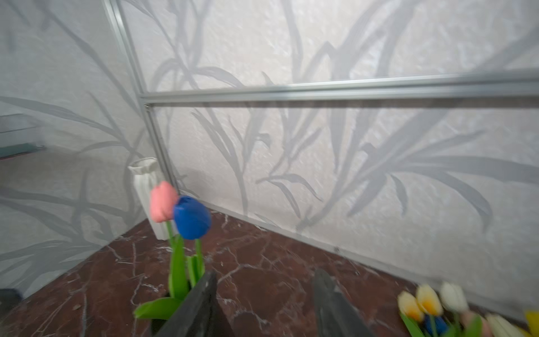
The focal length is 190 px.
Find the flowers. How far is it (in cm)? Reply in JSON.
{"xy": [431, 306], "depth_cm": 33.0}
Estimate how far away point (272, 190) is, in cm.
58.8
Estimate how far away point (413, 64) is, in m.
0.316
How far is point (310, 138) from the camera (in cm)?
46.2
